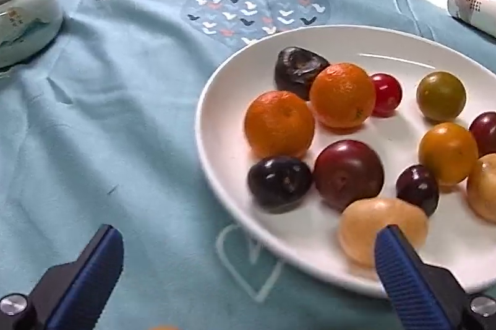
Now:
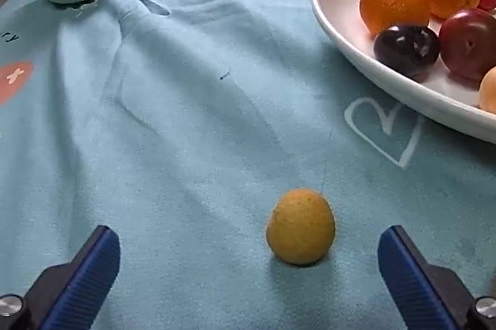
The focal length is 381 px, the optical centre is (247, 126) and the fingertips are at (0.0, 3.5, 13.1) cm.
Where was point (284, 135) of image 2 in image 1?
[157, 262]
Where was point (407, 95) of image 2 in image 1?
[264, 244]
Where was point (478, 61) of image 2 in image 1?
[350, 194]
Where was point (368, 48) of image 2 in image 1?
[243, 176]
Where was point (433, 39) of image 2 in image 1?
[305, 173]
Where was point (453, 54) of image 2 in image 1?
[325, 187]
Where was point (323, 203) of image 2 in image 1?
out of view
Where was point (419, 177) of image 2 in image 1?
[275, 310]
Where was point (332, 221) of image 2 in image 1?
out of view
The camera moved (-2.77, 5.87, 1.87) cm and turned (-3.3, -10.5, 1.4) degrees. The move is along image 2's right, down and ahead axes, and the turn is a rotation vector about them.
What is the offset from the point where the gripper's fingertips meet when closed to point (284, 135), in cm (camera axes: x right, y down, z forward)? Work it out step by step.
In image 1: (157, 262)
Lens distortion: too large to triangulate
Depth ≈ 18.7 cm
Right of the camera = (x - centre x) * depth / focal length = (284 - 247) * 18.7 / 381 = 1.8 cm
Down from the camera = (y - centre y) * depth / focal length = (135 - 126) * 18.7 / 381 = 0.4 cm
Offset = (right, down, depth) - fingertips = (1.8, 0.4, 18.7) - (0.0, 3.5, 13.1) = (1.8, -3.1, 5.6) cm
Between the fingers? no
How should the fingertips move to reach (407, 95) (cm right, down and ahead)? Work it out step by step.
In image 1: (264, 244)
Lens distortion: noticeable, but triangulation still works here
Corrected for the turn = (264, 244) rotated by (3.3, 10.5, -1.4) degrees = (337, 222)
Disparity in y = 222 - 95 = 127 px
Pixels from centre = 222 - 126 = 96 px
Depth = (focal length * move down - pixels from centre * move ahead) / disparity = (381 * 5.87 - 96 * 1.87) / 127 = (2236.47 - 179.52) / 127 = 2056.95 / 127 = 16.2 cm
Right of the camera ≈ 7.3 cm
Down from the camera ≈ -1.4 cm
Offset = (right, down, depth) - fingertips = (7.3, -1.4, 16.2) - (0.0, 3.5, 13.1) = (7.3, -4.9, 3.1) cm
Between the fingers? no
